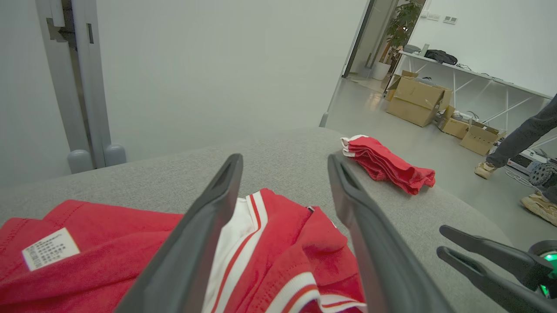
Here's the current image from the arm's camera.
<question>From the viewpoint of this shot, is the garment at pixel (109,247) under 6 centimeters away?</question>
<answer>nope</answer>
<question>How far is point (256,218) from where the picture was taken in centimeters?</question>
<answer>Close to 20.6 centimeters.</answer>
<question>Which is further off, point (432,263) or point (424,111)?</question>
<answer>Point (424,111) is further.</answer>
